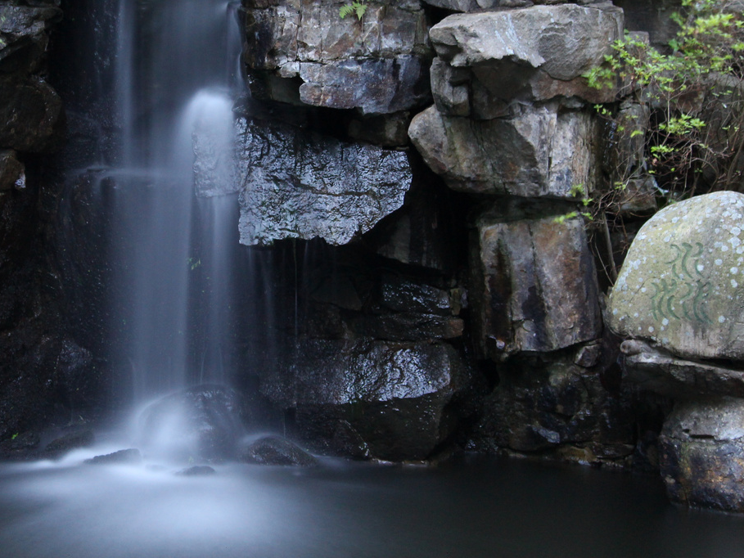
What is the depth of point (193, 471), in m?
8.430
